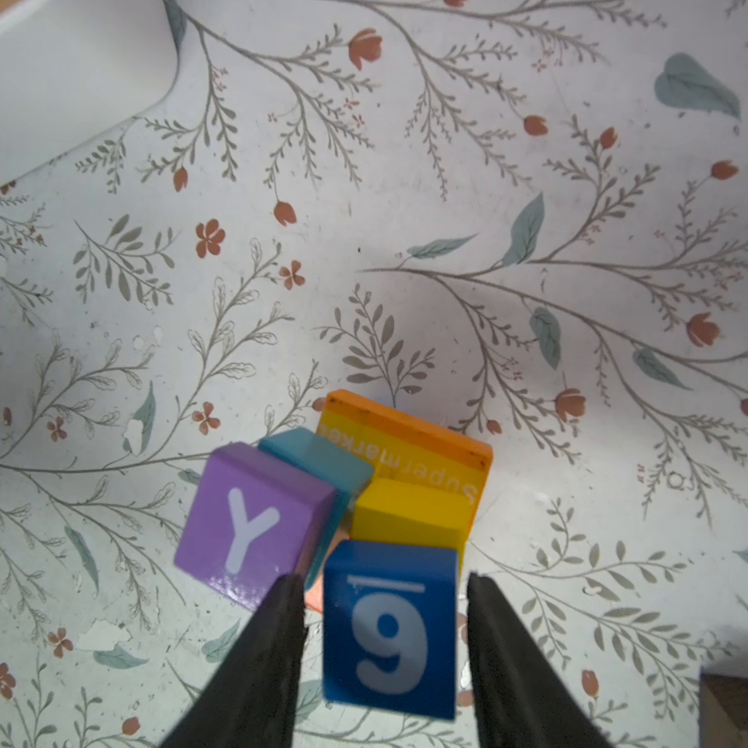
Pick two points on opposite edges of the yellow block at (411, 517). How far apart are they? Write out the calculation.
True span ≈ 2.9 cm
Endpoints: (356, 506), (469, 529)
Apparent span = √((469 − 356)² + (529 − 506)²) = 115 px
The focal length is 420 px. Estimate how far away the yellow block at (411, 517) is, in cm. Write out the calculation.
Distance from the camera = focal length × true span ÷ apparent span = 420 × 2.9 ÷ 115 = 10.6 cm
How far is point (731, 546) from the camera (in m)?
0.156
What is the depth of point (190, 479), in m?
0.202
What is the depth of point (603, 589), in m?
0.165
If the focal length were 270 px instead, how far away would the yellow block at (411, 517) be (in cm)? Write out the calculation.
Distance from the camera = focal length × true span ÷ apparent span = 270 × 2.9 ÷ 115 = 6.8 cm
